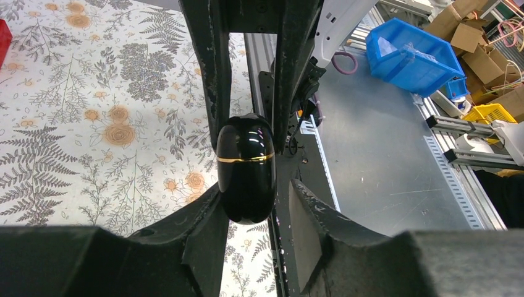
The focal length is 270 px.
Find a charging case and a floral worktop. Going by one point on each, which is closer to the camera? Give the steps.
Charging case: at (245, 139), depth ≈ 9.9 cm
Floral worktop: at (74, 124), depth ≈ 40.7 cm
Comparison: 9.9 < 40.7
Closer to the camera: charging case
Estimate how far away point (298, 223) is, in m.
0.10
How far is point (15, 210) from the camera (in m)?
0.32
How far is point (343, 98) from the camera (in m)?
0.67
